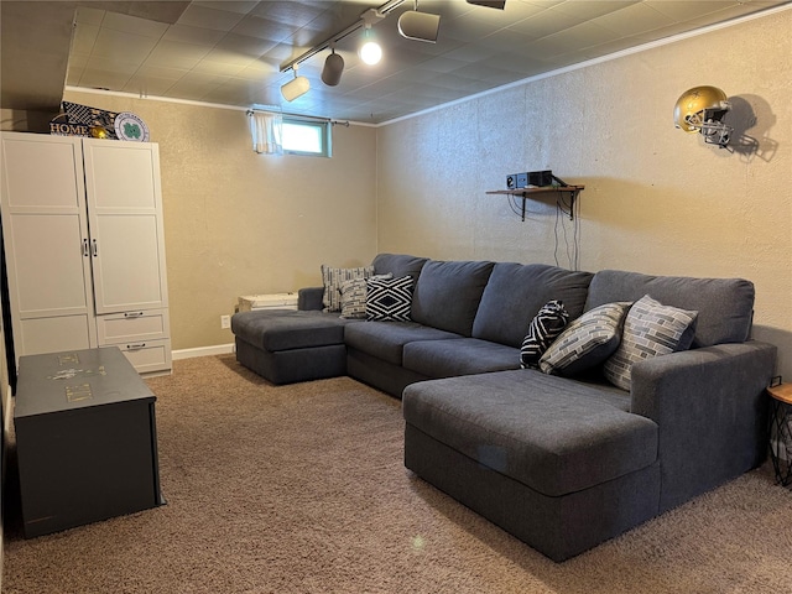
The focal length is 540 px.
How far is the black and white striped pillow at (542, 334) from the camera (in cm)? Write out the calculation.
Opposite edges: (563, 303), (520, 364)
True span ≈ 39.6 cm
Span in the image = sqrt((563 - 520)^2 + (364 - 303)^2) = 75 px
Distance from the camera = focal length * true span / span in the image = 540 * 39.6 / 75 = 285.1 cm
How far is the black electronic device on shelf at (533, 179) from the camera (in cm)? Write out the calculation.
Opposite edges: (506, 181), (554, 177)
True span ≈ 33.7 cm
Span in the image = sqrt((554 - 506)^2 + (181 - 177)^2) = 48 px
Distance from the camera = focal length * true span / span in the image = 540 * 33.7 / 48 = 379.1 cm
